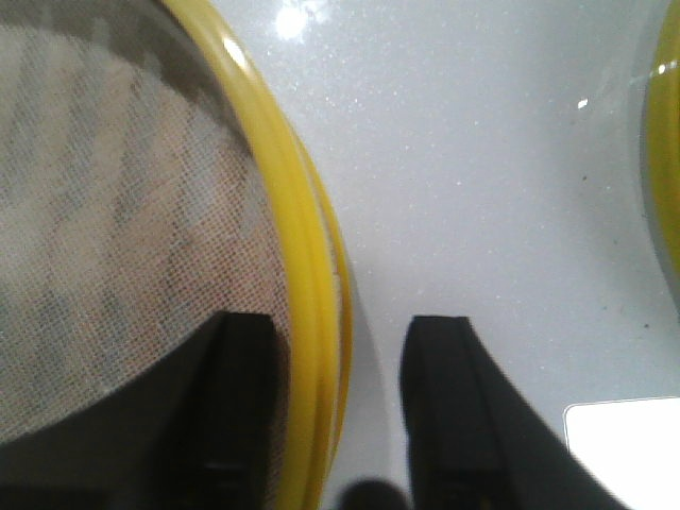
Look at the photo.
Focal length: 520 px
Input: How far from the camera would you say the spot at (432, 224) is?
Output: Roughly 6.3 in from the viewpoint.
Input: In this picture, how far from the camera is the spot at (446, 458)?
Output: It's about 2.9 in away.
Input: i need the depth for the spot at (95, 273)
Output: That's 5.5 in.
